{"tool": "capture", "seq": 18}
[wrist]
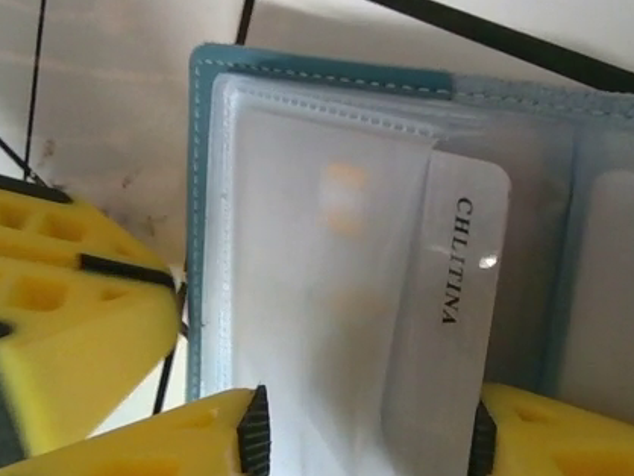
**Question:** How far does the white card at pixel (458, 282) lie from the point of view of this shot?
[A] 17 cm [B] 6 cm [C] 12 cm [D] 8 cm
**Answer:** [D]

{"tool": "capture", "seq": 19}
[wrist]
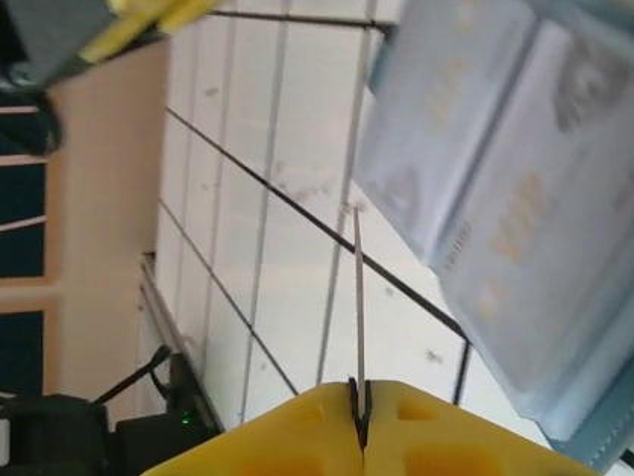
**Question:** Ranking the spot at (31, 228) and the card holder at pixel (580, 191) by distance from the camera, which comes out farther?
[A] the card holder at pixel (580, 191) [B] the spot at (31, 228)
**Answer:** [B]

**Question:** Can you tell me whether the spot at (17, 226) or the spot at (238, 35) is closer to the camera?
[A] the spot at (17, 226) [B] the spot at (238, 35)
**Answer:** [B]

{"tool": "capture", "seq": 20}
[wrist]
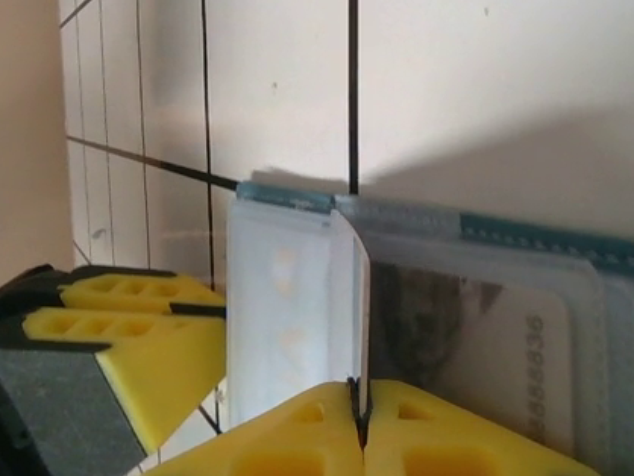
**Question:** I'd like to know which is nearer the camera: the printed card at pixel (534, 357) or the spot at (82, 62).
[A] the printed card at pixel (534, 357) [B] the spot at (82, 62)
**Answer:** [A]

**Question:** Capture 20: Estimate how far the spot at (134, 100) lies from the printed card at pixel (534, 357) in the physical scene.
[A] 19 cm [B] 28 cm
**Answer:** [B]

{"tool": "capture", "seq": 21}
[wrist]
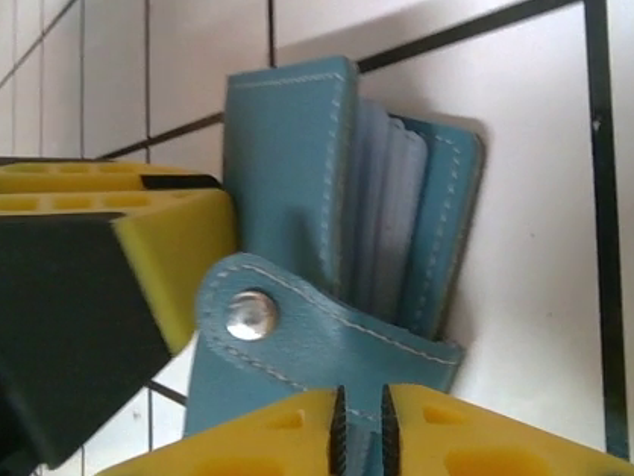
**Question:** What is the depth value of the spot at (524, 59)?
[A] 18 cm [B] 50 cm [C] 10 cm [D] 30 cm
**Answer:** [C]

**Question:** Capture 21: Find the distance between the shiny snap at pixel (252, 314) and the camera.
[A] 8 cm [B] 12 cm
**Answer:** [B]

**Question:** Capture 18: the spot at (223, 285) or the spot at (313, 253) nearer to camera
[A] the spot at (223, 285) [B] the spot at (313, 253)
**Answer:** [B]

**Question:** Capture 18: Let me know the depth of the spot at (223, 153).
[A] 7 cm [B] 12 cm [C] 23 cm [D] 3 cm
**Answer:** [B]

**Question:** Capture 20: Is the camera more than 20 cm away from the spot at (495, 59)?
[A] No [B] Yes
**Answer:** [A]

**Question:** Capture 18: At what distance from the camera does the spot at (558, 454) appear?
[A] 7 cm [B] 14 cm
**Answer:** [A]

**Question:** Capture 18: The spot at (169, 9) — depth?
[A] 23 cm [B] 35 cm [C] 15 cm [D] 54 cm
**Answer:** [C]

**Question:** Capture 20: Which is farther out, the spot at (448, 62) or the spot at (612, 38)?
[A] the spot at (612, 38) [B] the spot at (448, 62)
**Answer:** [B]

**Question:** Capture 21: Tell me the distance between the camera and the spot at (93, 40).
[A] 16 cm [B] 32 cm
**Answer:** [B]

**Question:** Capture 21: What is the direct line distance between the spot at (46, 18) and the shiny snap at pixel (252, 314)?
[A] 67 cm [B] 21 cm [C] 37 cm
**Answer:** [C]

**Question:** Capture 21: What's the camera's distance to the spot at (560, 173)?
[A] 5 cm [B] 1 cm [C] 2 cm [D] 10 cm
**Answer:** [D]

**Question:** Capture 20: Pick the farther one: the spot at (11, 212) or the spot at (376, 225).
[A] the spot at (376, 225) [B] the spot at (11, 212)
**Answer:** [B]

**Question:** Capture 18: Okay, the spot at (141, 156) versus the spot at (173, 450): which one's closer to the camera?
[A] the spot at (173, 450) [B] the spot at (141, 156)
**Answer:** [A]

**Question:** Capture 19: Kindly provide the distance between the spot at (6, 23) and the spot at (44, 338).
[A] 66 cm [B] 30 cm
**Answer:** [A]

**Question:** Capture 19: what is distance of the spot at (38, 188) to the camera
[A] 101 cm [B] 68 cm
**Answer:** [B]

